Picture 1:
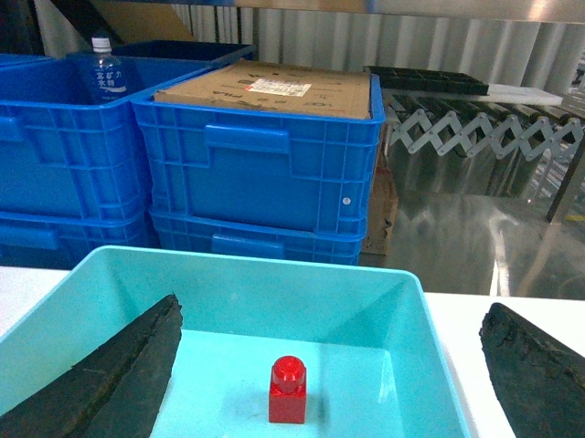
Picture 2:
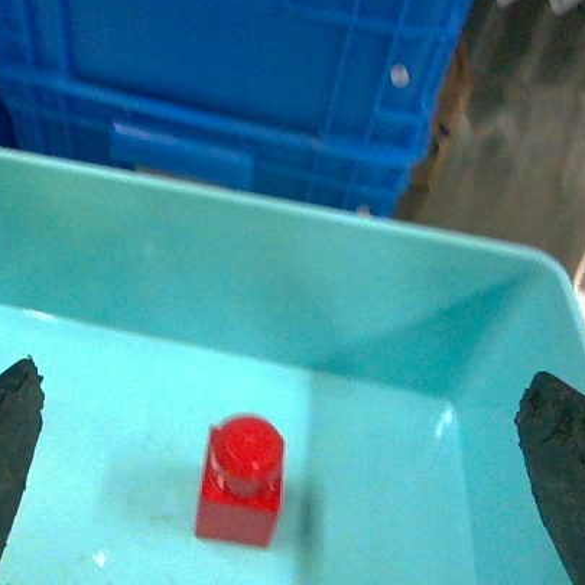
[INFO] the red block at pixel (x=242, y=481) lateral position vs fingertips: Left: 0.5 cm.
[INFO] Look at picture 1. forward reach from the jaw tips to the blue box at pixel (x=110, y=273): 21.4 cm.
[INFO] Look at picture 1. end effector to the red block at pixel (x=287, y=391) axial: 11.3 cm.
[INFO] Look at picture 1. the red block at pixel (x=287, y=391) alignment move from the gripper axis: Left: 1.9 cm and down: 19.4 cm.
